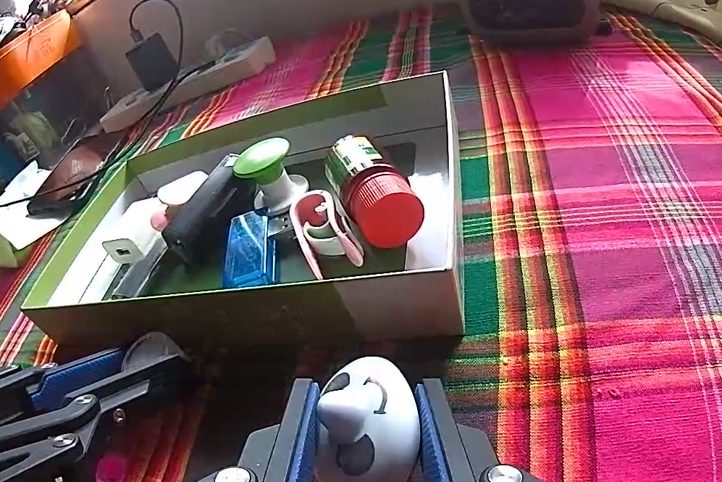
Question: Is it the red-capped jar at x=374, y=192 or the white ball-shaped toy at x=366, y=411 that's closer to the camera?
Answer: The white ball-shaped toy.

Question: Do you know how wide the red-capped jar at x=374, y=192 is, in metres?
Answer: Roughly 0.028 metres.

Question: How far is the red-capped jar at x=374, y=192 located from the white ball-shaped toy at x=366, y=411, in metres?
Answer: ~0.096 metres

